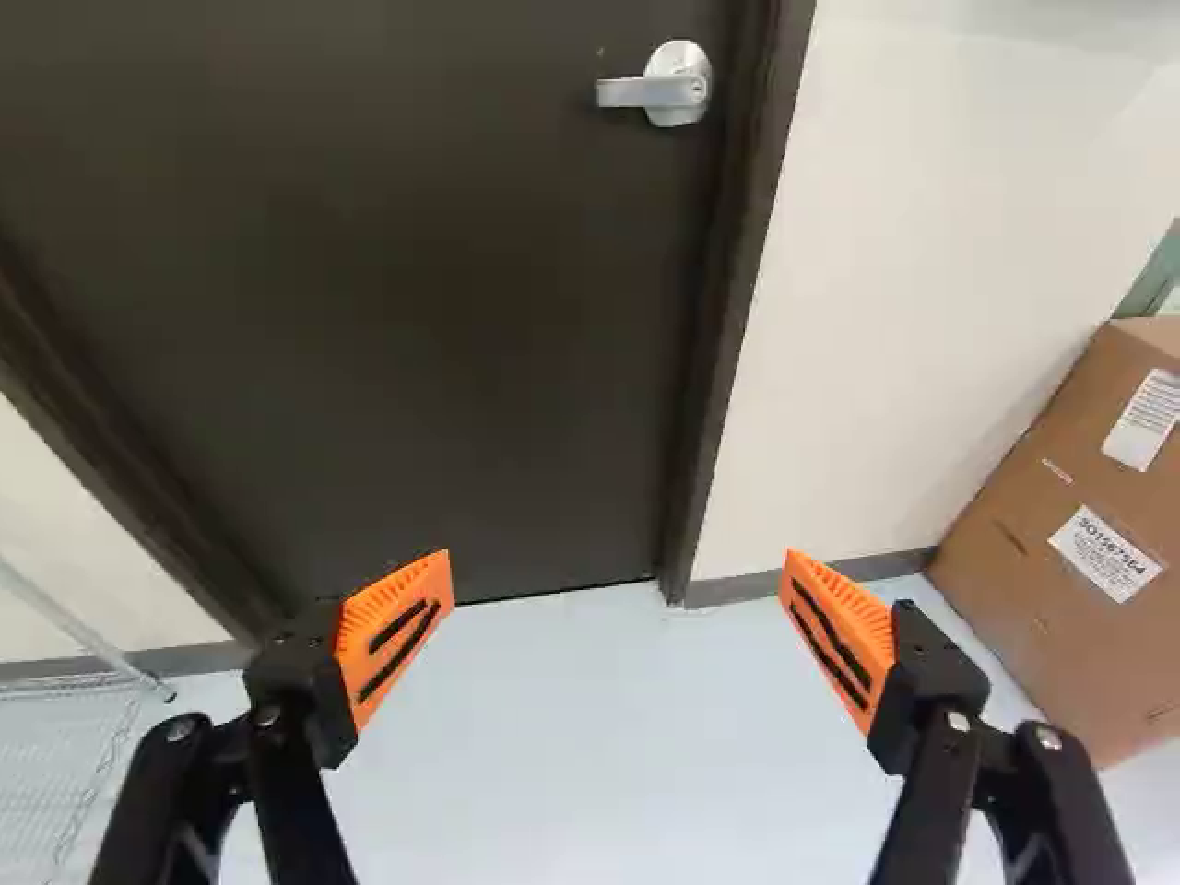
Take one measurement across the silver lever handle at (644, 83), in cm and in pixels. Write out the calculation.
Actual size ≈ 12.1 cm
Edges: (596, 83), (710, 83)
Size in the image = 710 - 596 = 114 px
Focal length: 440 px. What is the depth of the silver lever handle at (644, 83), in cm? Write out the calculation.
Depth = focal length × actual size / size in the image = 440 × 12.1 / 114 = 46.7 cm
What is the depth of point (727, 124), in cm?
53.5
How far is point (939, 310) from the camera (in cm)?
68.4
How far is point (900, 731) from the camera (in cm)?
11.1
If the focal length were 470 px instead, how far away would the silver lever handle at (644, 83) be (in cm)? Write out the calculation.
Depth = focal length × actual size / size in the image = 470 × 12.1 / 114 = 49.9 cm
